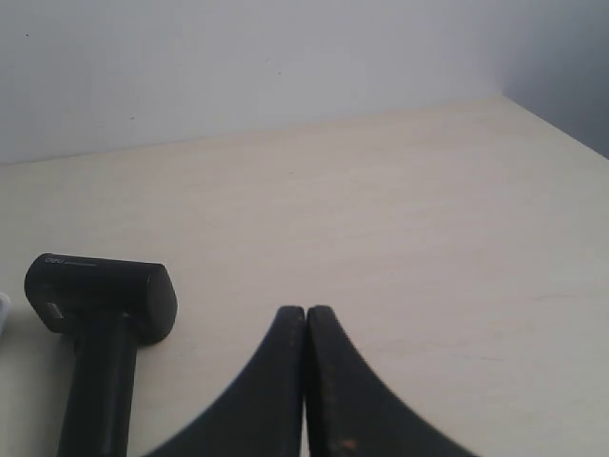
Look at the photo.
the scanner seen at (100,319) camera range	32.6 centimeters.
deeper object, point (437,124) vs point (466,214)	Point (437,124).
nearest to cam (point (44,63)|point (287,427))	Point (287,427).
